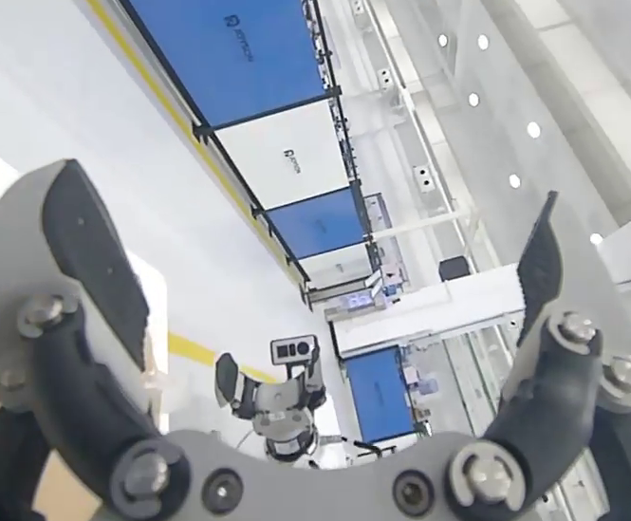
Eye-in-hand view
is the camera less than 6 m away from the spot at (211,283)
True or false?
true
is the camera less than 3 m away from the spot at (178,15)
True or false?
true
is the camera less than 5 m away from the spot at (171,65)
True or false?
true
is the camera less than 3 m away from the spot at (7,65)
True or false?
true
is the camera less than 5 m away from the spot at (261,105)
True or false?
true
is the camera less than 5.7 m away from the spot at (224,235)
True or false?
true
